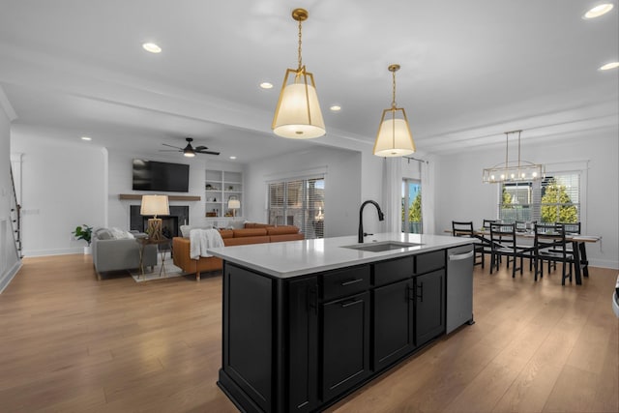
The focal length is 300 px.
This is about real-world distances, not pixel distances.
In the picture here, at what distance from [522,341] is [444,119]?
379cm

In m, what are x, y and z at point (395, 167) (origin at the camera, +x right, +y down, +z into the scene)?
(1.97, -0.89, 6.96)

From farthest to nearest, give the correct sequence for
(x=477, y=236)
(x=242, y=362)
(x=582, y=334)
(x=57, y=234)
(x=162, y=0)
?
(x=57, y=234)
(x=477, y=236)
(x=582, y=334)
(x=162, y=0)
(x=242, y=362)

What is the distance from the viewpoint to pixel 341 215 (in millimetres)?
7098

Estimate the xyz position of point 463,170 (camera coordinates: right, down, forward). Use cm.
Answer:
(415, -96, 816)

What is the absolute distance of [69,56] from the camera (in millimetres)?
3164

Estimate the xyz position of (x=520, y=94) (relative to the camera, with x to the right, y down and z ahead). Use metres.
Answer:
(2.89, -1.54, 4.15)

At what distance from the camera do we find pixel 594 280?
4.95 m

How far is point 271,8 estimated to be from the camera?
7.86 feet

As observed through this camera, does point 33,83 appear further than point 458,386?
Yes

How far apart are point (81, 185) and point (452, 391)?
905cm

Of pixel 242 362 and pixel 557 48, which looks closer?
pixel 242 362

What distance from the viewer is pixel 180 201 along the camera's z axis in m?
8.77

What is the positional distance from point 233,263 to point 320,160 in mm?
5986

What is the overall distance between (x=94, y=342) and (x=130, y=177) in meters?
6.32

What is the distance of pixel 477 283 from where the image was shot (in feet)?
15.5

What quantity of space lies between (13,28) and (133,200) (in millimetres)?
5873

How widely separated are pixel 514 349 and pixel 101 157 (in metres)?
9.41

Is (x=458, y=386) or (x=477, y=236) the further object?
(x=477, y=236)

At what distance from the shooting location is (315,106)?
2131 mm

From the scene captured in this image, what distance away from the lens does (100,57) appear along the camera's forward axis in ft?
10.4

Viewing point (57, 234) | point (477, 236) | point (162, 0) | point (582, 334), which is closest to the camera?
point (162, 0)

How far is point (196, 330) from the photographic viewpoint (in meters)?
2.97
